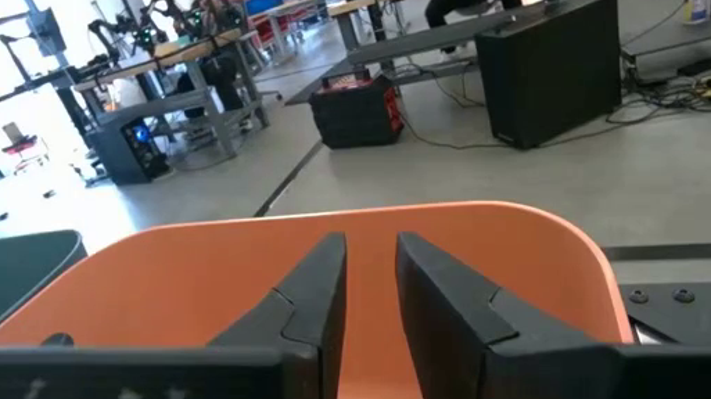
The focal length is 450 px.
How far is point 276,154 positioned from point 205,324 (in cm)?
280.6

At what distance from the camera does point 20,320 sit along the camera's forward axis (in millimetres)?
235

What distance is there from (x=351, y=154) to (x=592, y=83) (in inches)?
51.86

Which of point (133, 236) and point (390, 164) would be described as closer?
point (133, 236)

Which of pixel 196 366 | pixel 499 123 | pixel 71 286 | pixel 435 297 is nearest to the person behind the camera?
pixel 196 366

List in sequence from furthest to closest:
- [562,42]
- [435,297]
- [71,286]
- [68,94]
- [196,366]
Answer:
[68,94], [562,42], [71,286], [435,297], [196,366]

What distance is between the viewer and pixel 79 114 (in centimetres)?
370.0

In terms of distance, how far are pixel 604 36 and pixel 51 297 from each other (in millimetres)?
2390

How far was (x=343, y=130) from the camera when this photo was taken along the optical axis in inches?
107.05

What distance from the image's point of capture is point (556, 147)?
2.148 meters

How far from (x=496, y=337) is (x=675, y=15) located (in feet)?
11.779

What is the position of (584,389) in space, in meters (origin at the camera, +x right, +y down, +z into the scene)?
(0.022, 0.019, 0.046)

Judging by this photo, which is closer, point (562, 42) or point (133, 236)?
point (133, 236)

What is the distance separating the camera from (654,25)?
9.157 ft

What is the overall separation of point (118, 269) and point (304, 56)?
4.973 m

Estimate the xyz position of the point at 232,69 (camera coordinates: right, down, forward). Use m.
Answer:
(-0.983, -1.031, 3.539)

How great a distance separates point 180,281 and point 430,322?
242 millimetres

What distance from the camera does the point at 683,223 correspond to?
1505 mm

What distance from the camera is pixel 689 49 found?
2590 millimetres

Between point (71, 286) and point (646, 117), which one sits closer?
point (71, 286)

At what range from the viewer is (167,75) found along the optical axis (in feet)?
11.099

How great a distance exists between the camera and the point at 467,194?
202.7 centimetres

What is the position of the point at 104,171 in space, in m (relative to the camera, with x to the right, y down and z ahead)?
(-2.182, -0.246, 3.844)
